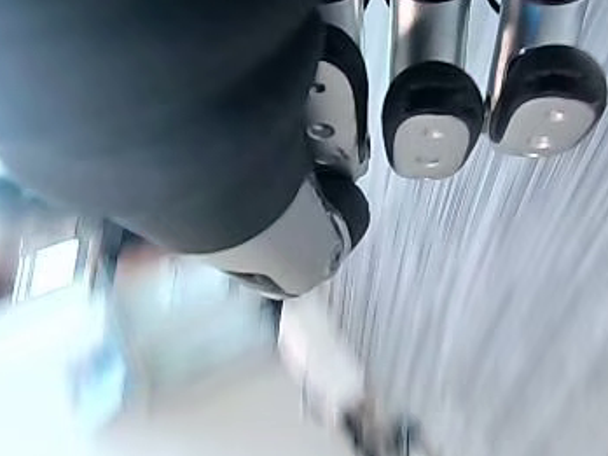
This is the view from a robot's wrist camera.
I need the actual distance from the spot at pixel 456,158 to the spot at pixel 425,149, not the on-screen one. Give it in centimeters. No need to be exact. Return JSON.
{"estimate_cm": 1}

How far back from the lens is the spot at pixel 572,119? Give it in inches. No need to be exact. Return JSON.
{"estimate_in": 4}

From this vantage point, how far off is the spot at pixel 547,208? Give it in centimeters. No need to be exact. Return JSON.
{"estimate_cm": 75}

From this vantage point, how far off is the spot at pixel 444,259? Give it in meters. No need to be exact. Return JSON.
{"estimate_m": 1.01}

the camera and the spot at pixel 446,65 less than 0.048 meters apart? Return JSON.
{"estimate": false}

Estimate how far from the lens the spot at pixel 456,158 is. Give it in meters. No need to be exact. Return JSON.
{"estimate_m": 0.12}

